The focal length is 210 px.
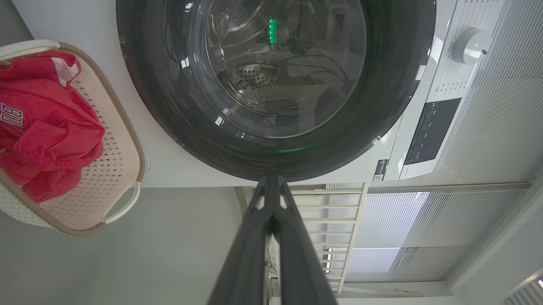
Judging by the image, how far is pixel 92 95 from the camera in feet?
1.283

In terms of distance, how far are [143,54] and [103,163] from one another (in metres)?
0.285

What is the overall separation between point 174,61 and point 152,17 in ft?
0.224

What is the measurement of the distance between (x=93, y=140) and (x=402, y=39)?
50.8cm

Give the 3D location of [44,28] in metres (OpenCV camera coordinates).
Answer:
(-0.403, -0.212, 0.338)

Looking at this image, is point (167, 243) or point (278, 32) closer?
point (278, 32)

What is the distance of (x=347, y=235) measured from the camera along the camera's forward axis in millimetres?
1767

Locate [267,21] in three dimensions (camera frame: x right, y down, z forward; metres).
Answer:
(-0.006, -0.218, 0.356)

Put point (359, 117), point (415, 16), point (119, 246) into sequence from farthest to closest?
point (119, 246) → point (359, 117) → point (415, 16)

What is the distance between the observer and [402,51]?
0.985 ft

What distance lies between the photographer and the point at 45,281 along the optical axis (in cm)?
36.6

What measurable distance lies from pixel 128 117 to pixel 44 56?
0.167 meters

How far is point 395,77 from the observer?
12.75 inches

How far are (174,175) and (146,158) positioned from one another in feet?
0.250

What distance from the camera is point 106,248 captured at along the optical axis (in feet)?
1.679

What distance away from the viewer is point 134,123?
443mm

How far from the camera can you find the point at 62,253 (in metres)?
0.404

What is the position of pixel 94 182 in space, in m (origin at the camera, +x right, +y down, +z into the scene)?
(-0.377, 0.077, 0.430)

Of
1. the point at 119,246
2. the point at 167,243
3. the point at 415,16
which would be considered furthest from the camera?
the point at 167,243

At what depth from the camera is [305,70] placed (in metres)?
0.390

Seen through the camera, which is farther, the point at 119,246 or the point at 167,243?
the point at 167,243

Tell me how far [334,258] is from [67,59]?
2226 millimetres
